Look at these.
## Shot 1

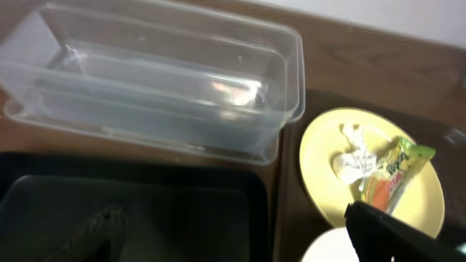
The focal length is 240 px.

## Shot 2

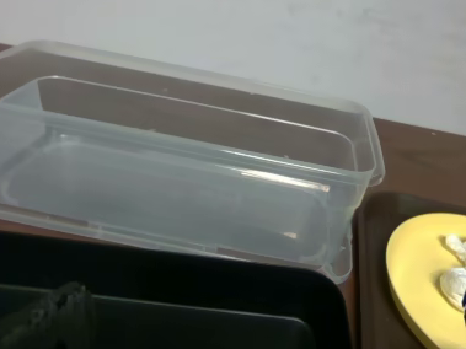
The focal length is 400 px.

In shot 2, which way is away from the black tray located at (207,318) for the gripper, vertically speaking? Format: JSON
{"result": "up"}
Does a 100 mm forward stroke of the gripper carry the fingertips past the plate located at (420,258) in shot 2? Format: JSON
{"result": false}
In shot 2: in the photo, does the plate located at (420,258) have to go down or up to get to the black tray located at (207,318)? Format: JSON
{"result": "down"}
